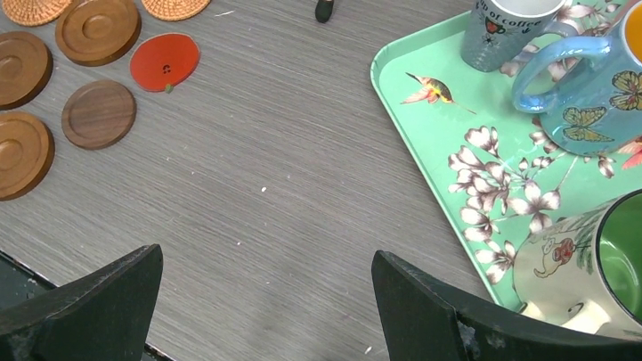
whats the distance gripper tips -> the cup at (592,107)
0.339 meters
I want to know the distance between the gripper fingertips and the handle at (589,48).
0.323 meters
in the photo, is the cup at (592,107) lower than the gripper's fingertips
no
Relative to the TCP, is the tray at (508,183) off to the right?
yes
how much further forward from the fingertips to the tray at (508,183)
0.182 meters
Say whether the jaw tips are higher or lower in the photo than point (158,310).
higher
